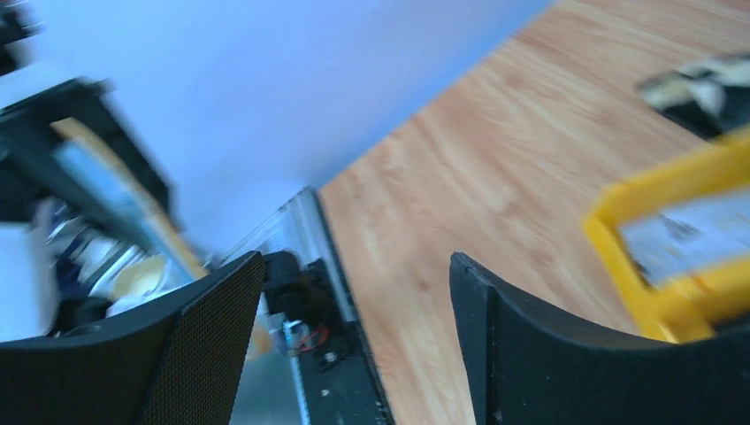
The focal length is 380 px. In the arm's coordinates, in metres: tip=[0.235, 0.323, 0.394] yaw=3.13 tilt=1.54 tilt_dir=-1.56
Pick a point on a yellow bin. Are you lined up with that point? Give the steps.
Yellow bin: at (678, 310)
Spot straight below the gripper: (546, 415)
Offset right in the image ≈ 0.143 m
Offset up in the image ≈ 0.063 m
Image right, in the arm's axes = (cos(yaw), sin(yaw)) = (cos(3.13), sin(3.13)) = (-1.000, 0.012)
Image up, in the arm's axes = (-sin(yaw), cos(yaw)) = (-0.012, -1.000)
Move = offset right × image right + offset up × image up = 0.143 × (-1.000, 0.012) + 0.063 × (-0.012, -1.000) = (-0.144, -0.061) m
Target = tip + move = (0.235, 0.323) + (-0.144, -0.061) = (0.091, 0.262) m
Distance to move = √((-0.144)² + (-0.061)²) = 0.156 m
Lined up (within 0.02 m)? 0.156 ≥ 0.02, so no
